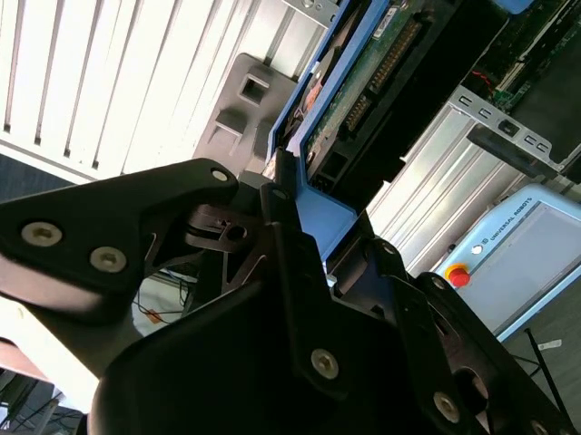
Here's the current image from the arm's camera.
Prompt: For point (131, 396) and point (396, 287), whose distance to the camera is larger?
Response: Point (396, 287)

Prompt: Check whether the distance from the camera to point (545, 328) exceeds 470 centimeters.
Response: No

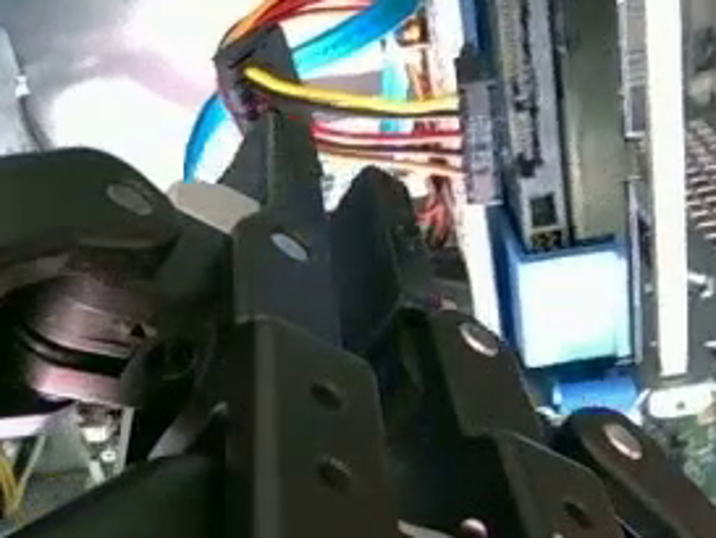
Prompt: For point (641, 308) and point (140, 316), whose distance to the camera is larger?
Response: Point (641, 308)

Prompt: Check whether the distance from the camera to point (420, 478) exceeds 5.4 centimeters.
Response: Yes

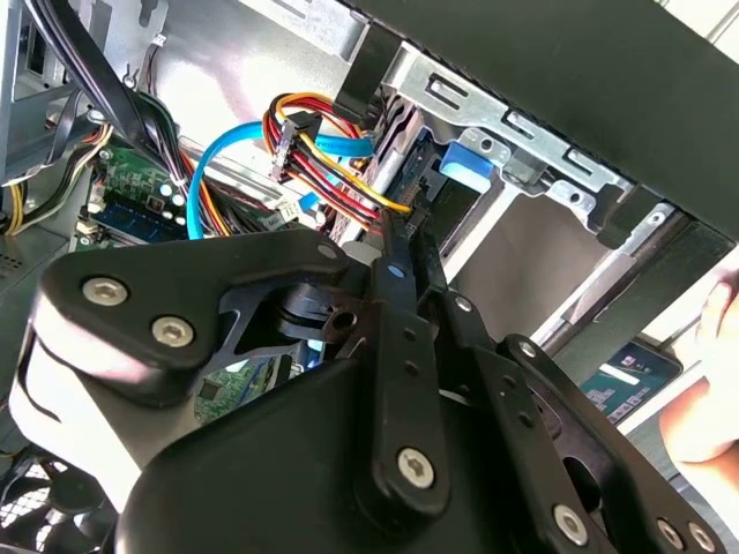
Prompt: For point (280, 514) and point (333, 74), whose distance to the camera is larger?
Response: Point (333, 74)

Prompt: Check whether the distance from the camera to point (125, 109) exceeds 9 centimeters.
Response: Yes

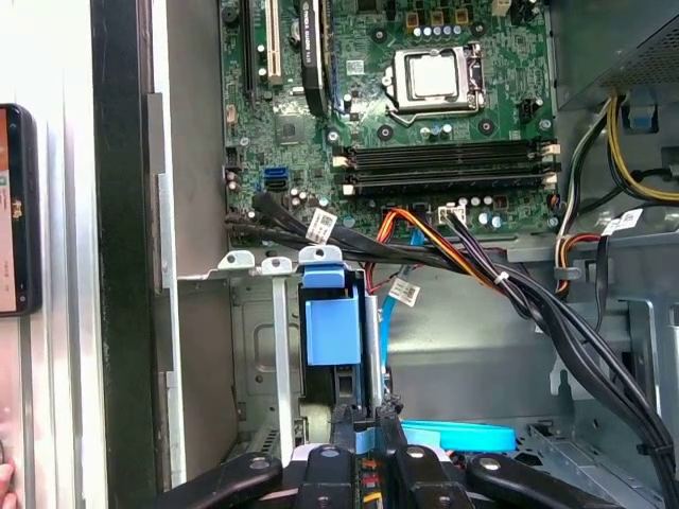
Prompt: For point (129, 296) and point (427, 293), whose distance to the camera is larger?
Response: Point (427, 293)

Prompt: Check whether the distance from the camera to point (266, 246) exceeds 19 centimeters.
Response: Yes

